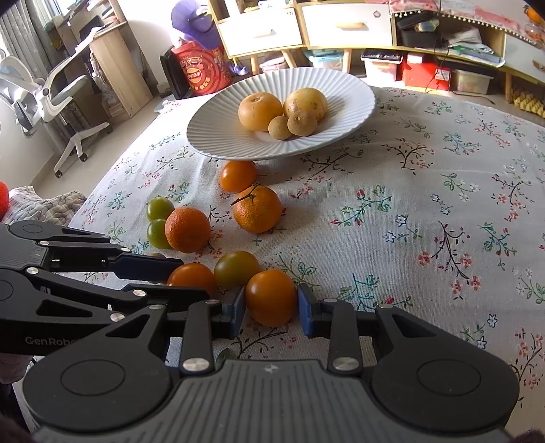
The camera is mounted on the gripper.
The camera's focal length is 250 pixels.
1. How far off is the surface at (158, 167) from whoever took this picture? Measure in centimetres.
about 29.6 cm
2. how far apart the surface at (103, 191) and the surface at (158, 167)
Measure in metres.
about 0.098 m
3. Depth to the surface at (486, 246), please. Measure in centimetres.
about 13.9 cm
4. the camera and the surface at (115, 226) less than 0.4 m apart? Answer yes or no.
yes
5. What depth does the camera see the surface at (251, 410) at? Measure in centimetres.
about 4.0 cm
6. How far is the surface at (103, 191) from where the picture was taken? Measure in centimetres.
about 30.3 cm
